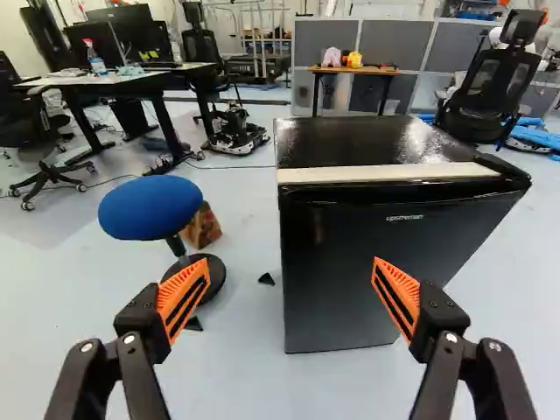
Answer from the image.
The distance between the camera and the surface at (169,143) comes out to six feet.
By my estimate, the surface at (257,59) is fifteen feet from the camera.
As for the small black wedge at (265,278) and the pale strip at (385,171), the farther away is the small black wedge.
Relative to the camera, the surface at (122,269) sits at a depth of four feet.
